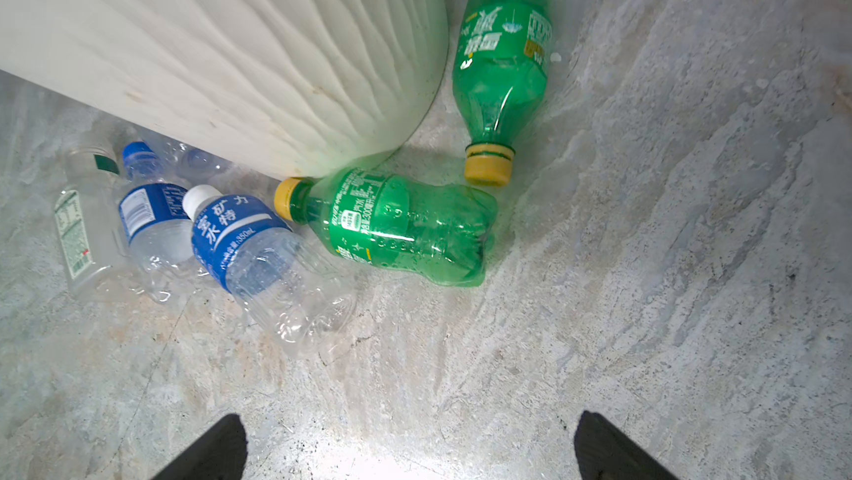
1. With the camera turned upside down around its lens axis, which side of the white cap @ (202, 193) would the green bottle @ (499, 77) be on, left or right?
Left
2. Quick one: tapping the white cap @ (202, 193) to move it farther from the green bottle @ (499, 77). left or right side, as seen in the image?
Right
